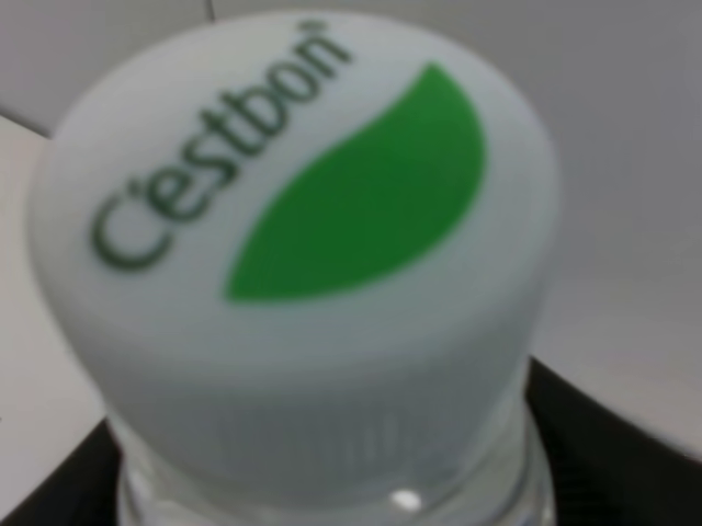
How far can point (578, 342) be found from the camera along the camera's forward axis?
288 millimetres

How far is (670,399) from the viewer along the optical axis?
27.5 cm

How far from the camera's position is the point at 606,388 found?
11.03 inches

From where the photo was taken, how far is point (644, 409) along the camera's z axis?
274 millimetres
